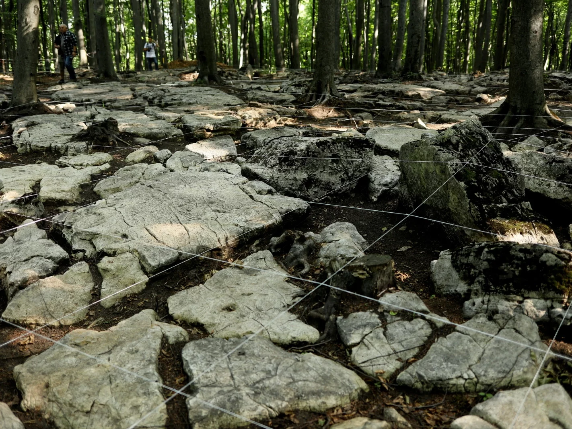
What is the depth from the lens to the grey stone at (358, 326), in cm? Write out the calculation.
Edges: (338, 332), (380, 321)
True span parallel to the image plane ≈ 29.3 cm
Span in pixels = √((380 - 338)² + (332 - 321)²) = 43 px
Focal length ≈ 420 px
Depth = focal length · true span / span in pixels = 420 · 29.3 / 43 = 286.2 cm
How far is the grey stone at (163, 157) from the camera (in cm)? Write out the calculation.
Edges: (153, 154), (171, 154)
True span parallel to the image plane ≈ 27.9 cm
Span in pixels = 171 - 153 = 18 px
Depth = focal length · true span / span in pixels = 420 · 27.9 / 18 = 651.0 cm
